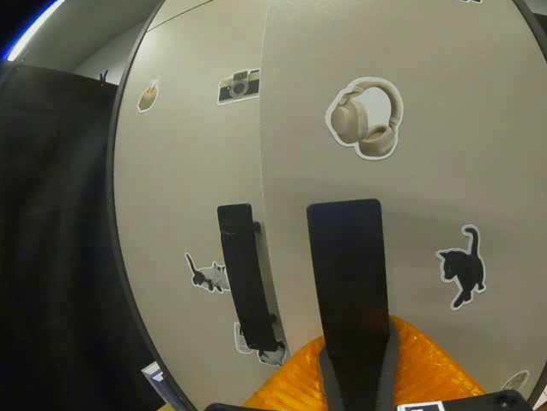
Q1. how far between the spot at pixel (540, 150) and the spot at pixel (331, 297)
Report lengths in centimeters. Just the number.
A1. 16.1

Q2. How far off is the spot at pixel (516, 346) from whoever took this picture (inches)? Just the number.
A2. 4.4

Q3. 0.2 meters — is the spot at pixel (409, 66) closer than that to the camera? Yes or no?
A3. yes

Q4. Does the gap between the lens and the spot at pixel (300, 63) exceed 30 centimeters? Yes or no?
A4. no

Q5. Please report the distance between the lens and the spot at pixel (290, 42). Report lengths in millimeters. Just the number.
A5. 140

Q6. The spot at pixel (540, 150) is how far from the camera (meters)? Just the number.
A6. 0.106

